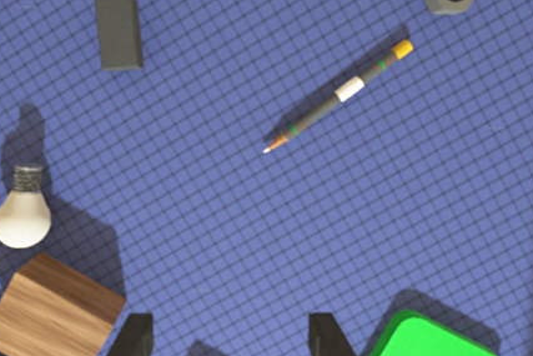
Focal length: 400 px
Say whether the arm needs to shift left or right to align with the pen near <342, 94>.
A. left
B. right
B
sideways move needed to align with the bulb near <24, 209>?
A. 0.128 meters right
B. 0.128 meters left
B
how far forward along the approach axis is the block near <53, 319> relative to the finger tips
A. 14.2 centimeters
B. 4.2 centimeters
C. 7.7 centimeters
C
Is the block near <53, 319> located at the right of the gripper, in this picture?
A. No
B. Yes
A
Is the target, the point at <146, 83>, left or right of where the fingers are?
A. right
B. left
B
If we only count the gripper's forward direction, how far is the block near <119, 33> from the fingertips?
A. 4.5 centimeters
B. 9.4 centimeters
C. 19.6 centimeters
B
